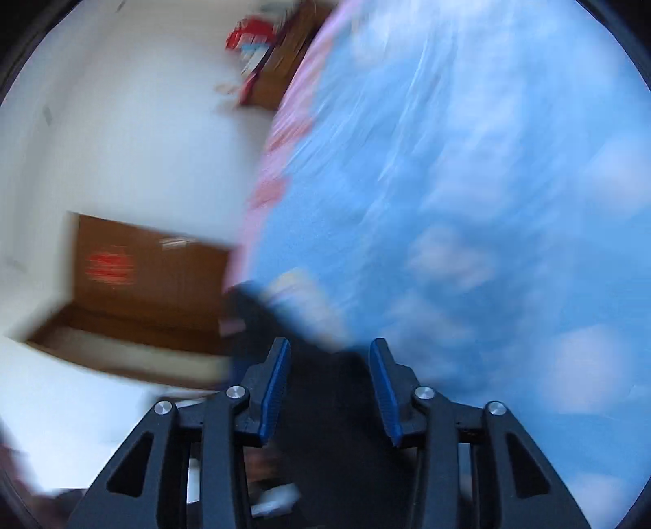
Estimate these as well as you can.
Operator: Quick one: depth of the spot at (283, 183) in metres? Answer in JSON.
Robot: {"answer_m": 0.380}
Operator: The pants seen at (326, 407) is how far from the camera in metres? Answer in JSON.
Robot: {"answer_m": 0.166}
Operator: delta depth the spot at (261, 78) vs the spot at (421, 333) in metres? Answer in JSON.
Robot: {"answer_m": 1.114}
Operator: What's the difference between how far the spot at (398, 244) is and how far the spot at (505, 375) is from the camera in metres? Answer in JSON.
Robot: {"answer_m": 0.074}
